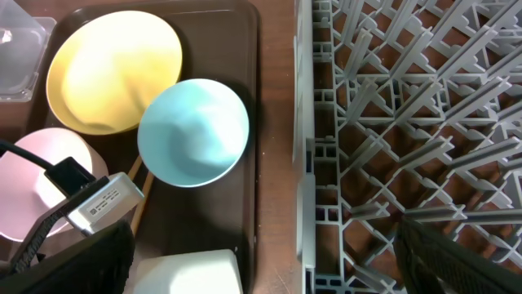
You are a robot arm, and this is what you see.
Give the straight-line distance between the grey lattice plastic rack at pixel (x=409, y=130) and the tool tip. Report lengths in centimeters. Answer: 26.2 cm.
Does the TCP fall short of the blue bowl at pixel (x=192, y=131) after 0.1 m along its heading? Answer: Yes.
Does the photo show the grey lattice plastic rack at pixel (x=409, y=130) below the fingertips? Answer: No.
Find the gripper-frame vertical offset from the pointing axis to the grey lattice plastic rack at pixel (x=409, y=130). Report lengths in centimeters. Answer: 3.4 cm down.
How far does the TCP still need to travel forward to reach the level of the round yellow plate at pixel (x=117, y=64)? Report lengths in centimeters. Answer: 30.6 cm.
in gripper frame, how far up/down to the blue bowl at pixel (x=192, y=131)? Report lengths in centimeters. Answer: 4.5 cm down.
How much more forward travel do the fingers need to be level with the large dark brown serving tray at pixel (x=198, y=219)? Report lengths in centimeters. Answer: 16.1 cm.
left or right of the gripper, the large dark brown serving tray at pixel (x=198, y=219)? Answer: Left.
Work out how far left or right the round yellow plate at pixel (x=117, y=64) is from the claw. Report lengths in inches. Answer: 7.8 in left.
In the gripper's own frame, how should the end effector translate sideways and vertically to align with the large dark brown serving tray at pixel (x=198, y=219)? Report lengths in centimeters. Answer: 6.8 cm left, 12.5 cm down.
